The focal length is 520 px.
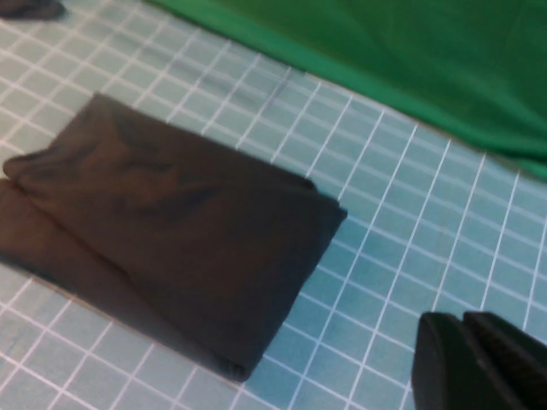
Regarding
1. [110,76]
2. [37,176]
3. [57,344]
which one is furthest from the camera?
[110,76]

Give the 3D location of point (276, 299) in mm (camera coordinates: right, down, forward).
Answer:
(3, 94, 514)

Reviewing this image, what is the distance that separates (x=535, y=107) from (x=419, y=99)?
5.68 inches

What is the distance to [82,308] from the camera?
52.9cm

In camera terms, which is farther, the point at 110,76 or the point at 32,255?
the point at 110,76

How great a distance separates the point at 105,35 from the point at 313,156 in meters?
0.386

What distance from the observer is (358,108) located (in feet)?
2.431

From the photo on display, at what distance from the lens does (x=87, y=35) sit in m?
0.798

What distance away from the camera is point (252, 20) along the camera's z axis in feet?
2.513

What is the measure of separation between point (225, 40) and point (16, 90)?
311 millimetres

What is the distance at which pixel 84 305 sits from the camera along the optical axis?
531 mm

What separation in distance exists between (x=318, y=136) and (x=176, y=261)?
10.98 inches

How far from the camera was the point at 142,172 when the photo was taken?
621 mm

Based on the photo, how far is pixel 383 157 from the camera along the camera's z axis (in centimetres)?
68.8

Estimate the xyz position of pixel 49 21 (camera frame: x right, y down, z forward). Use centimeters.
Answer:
(-34.7, -28.5, 81.1)

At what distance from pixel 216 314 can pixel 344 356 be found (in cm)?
13.7

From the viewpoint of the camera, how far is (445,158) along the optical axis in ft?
2.287

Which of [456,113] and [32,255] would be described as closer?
[32,255]

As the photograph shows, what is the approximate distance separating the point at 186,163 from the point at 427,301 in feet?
1.082

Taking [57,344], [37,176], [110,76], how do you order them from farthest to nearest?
[110,76] → [37,176] → [57,344]

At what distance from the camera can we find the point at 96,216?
1.880ft

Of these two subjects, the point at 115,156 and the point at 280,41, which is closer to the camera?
the point at 115,156

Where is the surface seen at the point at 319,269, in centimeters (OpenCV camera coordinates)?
(5.2, 7.2, 57.9)
